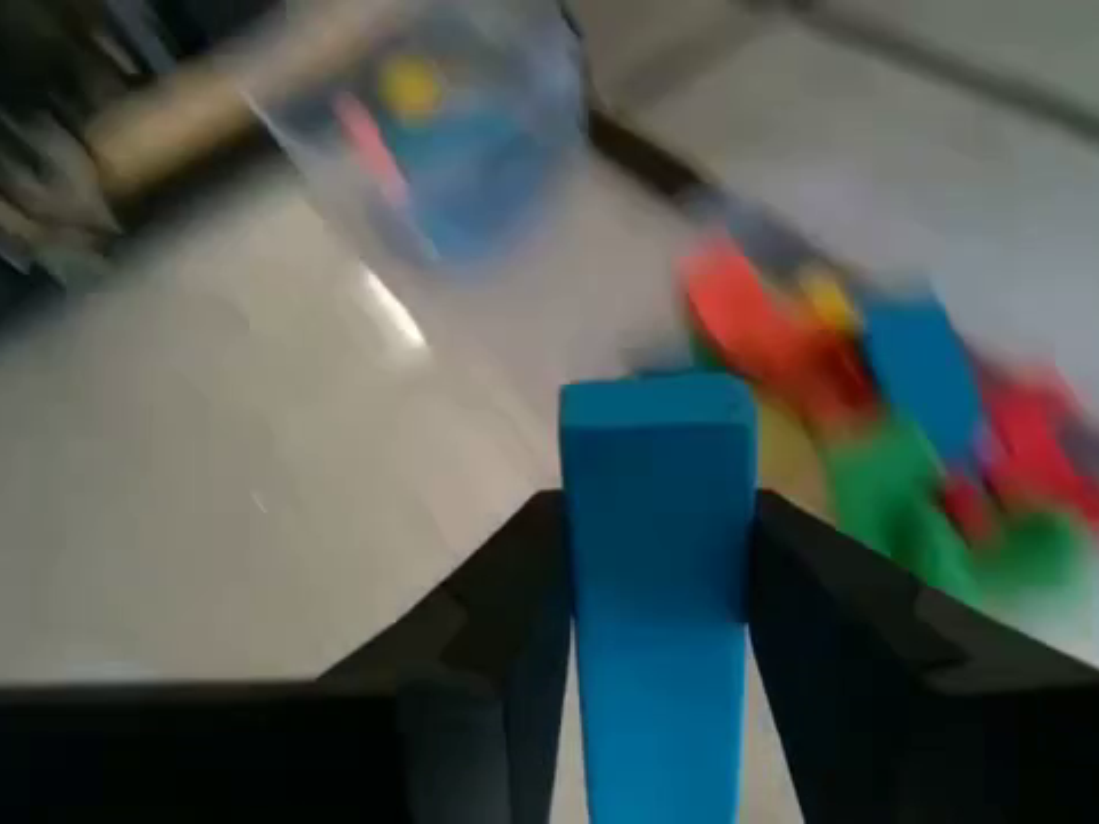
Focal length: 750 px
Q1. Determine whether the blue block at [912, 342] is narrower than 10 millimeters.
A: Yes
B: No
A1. B

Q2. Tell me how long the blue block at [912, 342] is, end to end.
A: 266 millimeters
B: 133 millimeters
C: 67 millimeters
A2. C

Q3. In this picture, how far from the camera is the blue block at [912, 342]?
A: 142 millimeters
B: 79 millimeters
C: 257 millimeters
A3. C

